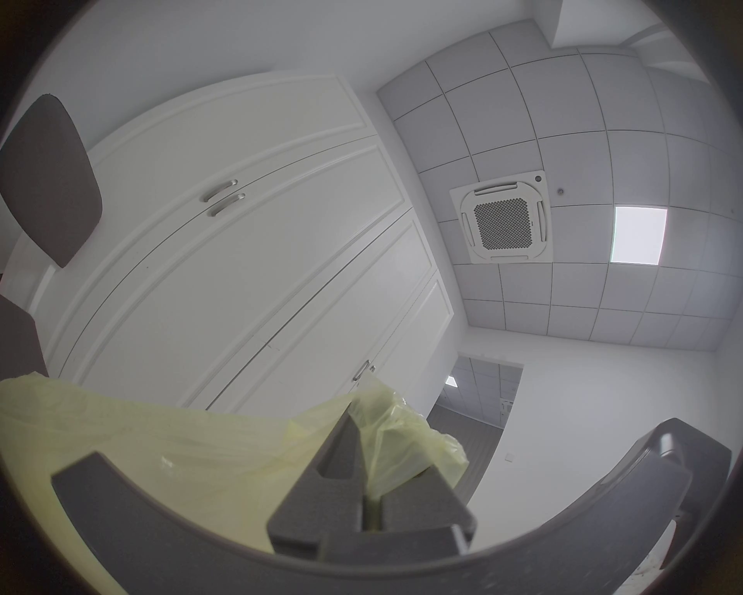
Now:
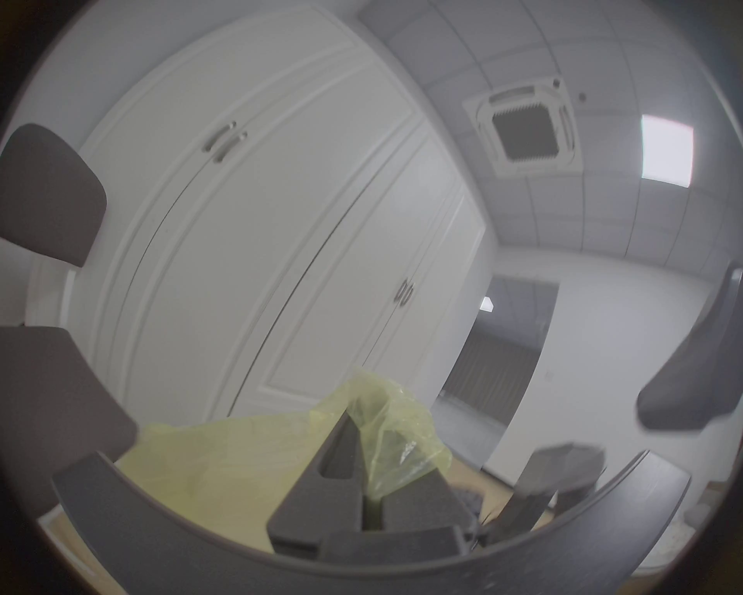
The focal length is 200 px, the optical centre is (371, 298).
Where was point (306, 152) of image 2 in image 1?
[296, 225]
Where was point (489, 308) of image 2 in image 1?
[454, 385]
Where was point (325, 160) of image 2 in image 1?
[312, 236]
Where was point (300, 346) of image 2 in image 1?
[251, 408]
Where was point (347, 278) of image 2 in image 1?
[310, 351]
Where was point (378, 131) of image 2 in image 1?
[366, 216]
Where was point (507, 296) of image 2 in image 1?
[472, 375]
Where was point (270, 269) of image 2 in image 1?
[236, 329]
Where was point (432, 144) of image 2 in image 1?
[414, 233]
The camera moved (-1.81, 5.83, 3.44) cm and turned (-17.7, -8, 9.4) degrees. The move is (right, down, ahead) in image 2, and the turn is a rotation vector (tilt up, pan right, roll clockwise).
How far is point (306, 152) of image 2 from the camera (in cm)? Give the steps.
Match in image 1: (296, 225)
Lens distortion: too large to triangulate
Depth ~ 49.1 cm
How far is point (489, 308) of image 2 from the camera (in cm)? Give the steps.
Match in image 1: (454, 385)
Lens distortion: too large to triangulate
Depth ~ 469.4 cm
